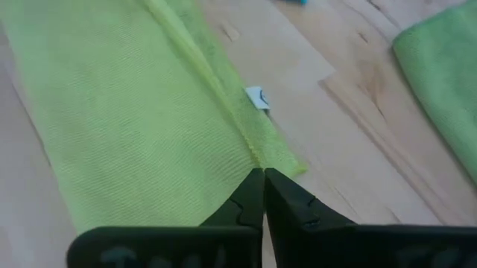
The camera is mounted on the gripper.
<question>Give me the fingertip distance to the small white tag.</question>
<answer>around 9.4 cm</answer>
